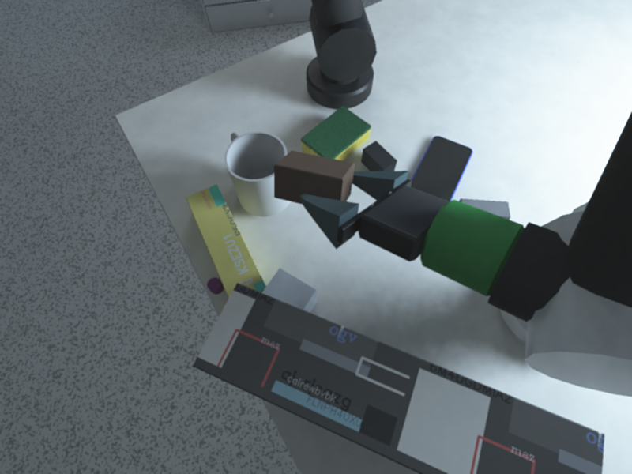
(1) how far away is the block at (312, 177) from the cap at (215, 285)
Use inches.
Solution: Close to 8.4 in.
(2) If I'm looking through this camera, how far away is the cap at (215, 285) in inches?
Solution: About 19.0 in.
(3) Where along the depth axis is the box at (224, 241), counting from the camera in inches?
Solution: It's roughly 19.2 in from the lens.
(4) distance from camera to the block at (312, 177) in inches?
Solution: Maybe 14.7 in.
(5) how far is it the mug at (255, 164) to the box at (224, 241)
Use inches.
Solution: My estimate is 5.5 in.
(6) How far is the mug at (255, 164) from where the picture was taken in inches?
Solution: Roughly 22.0 in.
